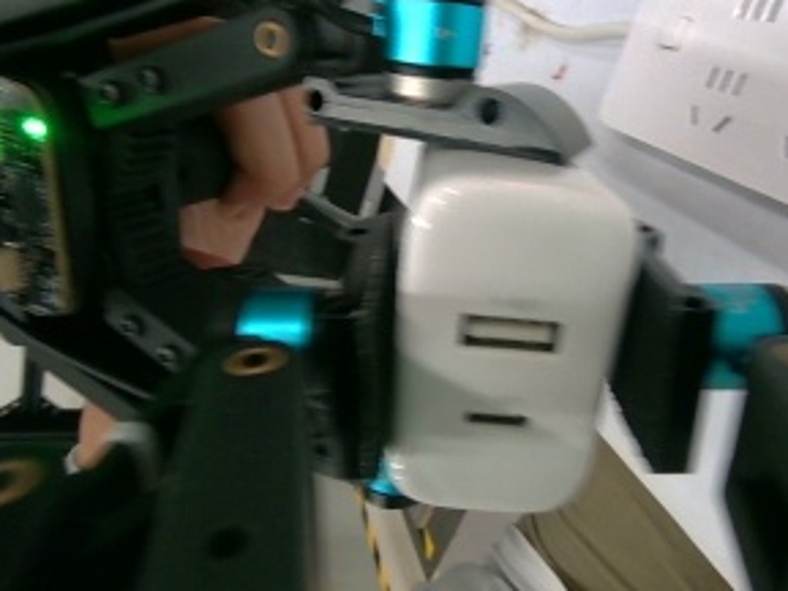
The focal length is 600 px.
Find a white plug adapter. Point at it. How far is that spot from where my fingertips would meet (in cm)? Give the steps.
Where the fingertips would meet: at (482, 298), depth ≈ 11.2 cm
White plug adapter: at (519, 241), depth ≈ 5.9 cm
Ahead = object depth - fingertip depth = 5.9 - 11.2 = -5.3 cm
Right of the fingertips ≈ -0.1 cm
Down from the fingertips ≈ -0.9 cm
Total distance = √(ahead² + right² + down²) = √((-5.3)² + (-0.1)² + (-0.9)²) = 5.4 cm
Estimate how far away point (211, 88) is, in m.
0.085
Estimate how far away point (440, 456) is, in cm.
6.8
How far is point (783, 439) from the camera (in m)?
0.075
